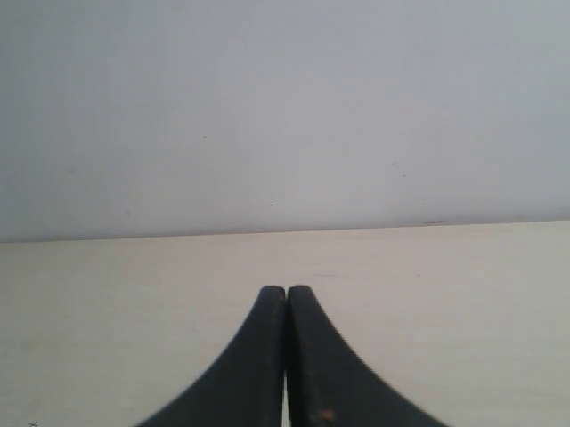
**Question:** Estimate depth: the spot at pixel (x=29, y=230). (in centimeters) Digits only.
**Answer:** 79.0

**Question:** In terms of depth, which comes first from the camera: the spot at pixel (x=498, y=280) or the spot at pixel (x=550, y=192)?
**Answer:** spot at pixel (x=498, y=280)

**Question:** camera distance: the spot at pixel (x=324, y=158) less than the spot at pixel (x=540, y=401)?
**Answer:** No.

